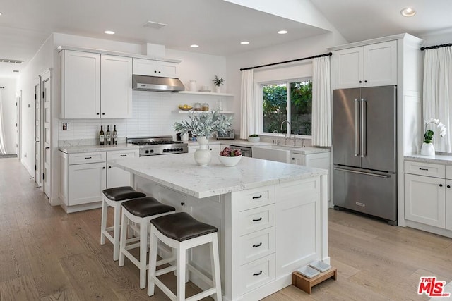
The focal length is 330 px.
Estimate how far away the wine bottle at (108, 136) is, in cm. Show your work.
Opposite edges: (108, 125), (108, 144)
True size ≈ 32.2 cm
Size in pixels = 144 − 125 = 19 px
Distance = focal length × true size / size in pixels = 330 × 32.2 / 19 = 559.3 cm
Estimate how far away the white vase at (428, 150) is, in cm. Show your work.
Opposite edges: (420, 150), (435, 150)
True size ≈ 18.3 cm
Size in pixels = 435 − 420 = 15 px
Distance = focal length × true size / size in pixels = 330 × 18.3 / 15 = 402.6 cm
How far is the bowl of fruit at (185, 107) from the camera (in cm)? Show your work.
Opposite edges: (178, 107), (192, 107)
True size ≈ 27.1 cm
Size in pixels = 192 − 178 = 14 px
Distance = focal length × true size / size in pixels = 330 × 27.1 / 14 = 638.8 cm
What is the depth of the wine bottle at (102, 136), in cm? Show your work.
Opposite edges: (101, 125), (101, 145)
True size ≈ 31.7 cm
Size in pixels = 145 − 125 = 20 px
Distance = focal length × true size / size in pixels = 330 × 31.7 / 20 = 523.0 cm
